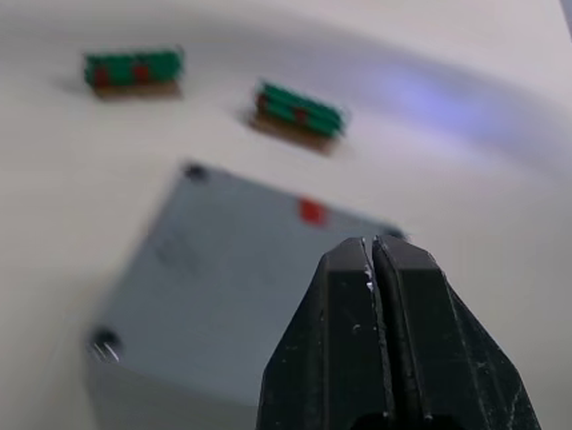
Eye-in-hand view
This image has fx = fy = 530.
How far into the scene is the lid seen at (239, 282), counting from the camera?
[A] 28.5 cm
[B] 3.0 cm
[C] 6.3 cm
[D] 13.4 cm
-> [D] 13.4 cm
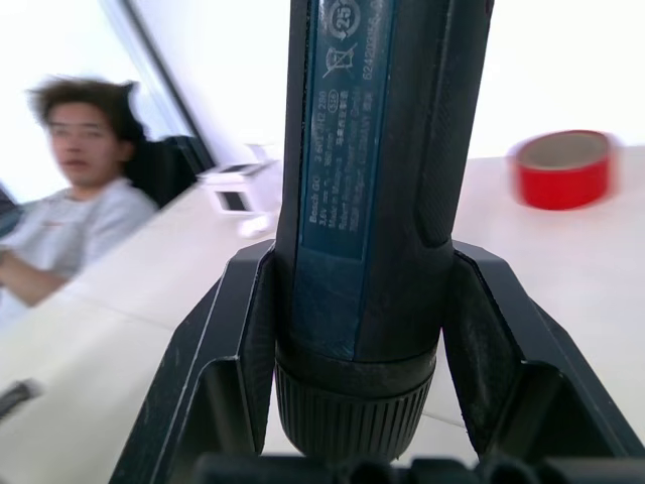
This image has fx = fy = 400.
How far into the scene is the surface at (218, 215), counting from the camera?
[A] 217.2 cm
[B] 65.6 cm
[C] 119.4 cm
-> [B] 65.6 cm
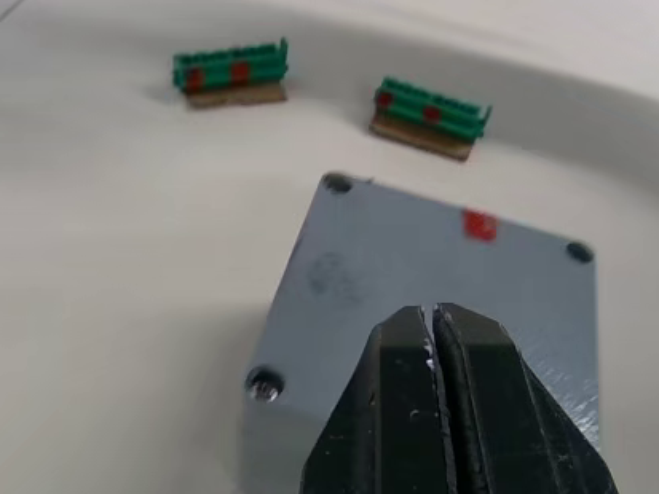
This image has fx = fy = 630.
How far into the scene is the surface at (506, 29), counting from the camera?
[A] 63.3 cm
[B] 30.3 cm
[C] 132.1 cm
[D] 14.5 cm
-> [B] 30.3 cm
